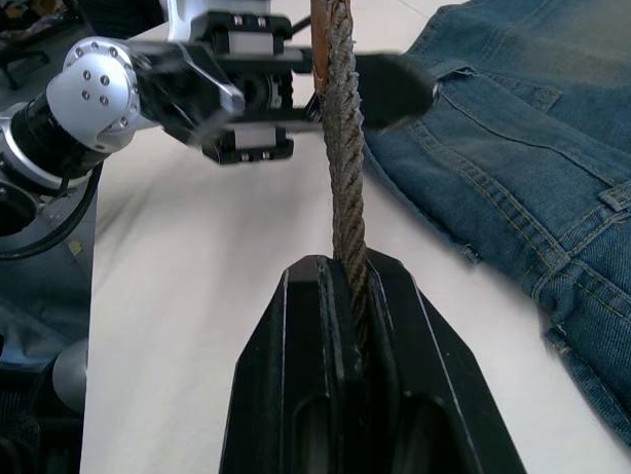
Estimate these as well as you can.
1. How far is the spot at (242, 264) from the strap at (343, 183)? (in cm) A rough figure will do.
About 21 centimetres
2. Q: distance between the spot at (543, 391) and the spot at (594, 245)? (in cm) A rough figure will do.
About 7 centimetres
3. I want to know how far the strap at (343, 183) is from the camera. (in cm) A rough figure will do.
About 8 centimetres
